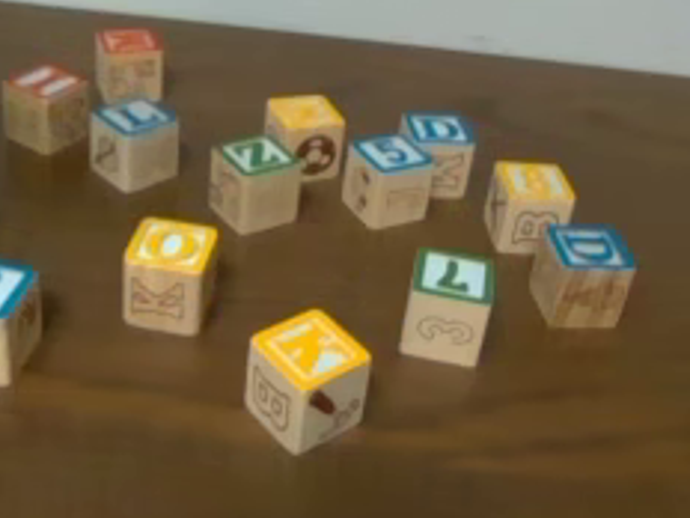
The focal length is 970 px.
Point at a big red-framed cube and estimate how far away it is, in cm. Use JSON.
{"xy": [43, 96], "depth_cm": 44.7}
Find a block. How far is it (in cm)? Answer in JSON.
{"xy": [307, 364], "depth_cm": 31.0}
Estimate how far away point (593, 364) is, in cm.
37.2
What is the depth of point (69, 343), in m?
0.352
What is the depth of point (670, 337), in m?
0.391
